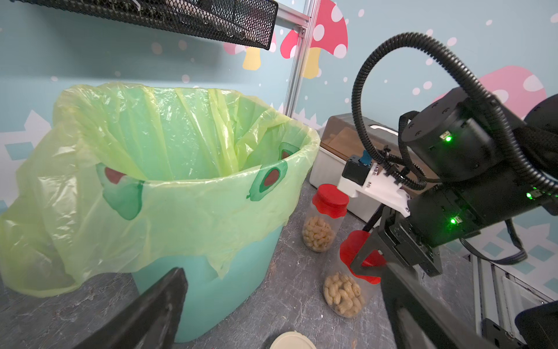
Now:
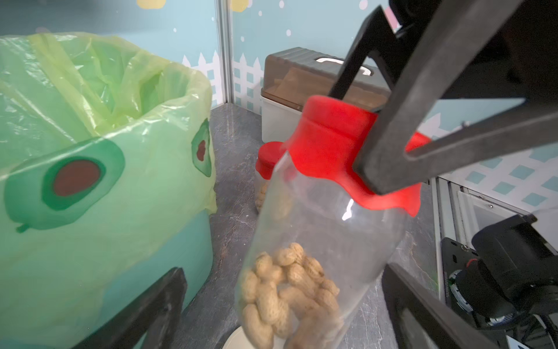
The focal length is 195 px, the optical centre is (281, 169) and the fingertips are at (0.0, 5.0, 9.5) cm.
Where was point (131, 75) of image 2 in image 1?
[261, 122]
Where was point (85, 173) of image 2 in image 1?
[274, 176]
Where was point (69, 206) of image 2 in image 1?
[262, 191]
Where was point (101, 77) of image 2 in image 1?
[234, 117]
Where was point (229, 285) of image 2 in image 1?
[276, 296]
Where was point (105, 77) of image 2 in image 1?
[236, 117]
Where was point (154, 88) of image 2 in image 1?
[271, 131]
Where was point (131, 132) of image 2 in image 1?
[293, 160]
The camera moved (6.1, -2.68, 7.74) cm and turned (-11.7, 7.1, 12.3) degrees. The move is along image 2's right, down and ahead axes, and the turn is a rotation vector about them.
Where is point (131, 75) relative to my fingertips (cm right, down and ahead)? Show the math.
Match in image 1: (261, 122)
Lens distortion: small
Corrected for the turn = (261, 122) rotated by (11.7, -7.1, -12.3) degrees = (219, 84)
Disparity in x = 219 − 131 = 88 px
Pixels from centre = 219 − 281 = -62 px
Depth = (focal length × move right − pixels from centre × move ahead) ÷ disparity = (195 × 6.1 − (-62) × 7.74) ÷ 88 = (1189.5 − (-479.88)) ÷ 88 = 1669.38 ÷ 88 = 19.0 cm
Right of the camera ≈ -14.7 cm
Down from the camera ≈ -8.5 cm
From the fingertips = (right, down, depth) − fingertips = (-14.7, -8.5, 19.0) − (0.0, 5.0, 9.5) = (-14.7, -13.5, 9.5) cm
Between the fingers? no
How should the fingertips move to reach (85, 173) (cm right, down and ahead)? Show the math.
Match in image 1: (274, 176)
Lens distortion: small
Corrected for the turn = (274, 176) rotated by (11.7, -7.1, -12.3) degrees = (247, 140)
Disparity in x = 247 − 85 = 162 px
Pixels from centre = 247 − 281 = -34 px
Depth = (focal length × move right − pixels from centre × move ahead) ÷ disparity = (195 × 6.1 − (-34) × 7.74) ÷ 162 = (1189.5 − (-263.16)) ÷ 162 = 1452.66 ÷ 162 = 9.0 cm
Right of the camera = (x − centre x) × depth ÷ focal length = (85 − 281) × 9.0 ÷ 195 = -9.0 cm
Down from the camera = (y − centre y) × depth ÷ focal length = (173 − 169) × 9.0 ÷ 195 = 0.2 cm
From the fingertips = (right, down, depth) − fingertips = (-9.0, 0.2, 9.0) − (0.0, 5.0, 9.5) = (-9.0, -4.8, -0.5) cm
Between the fingers? no
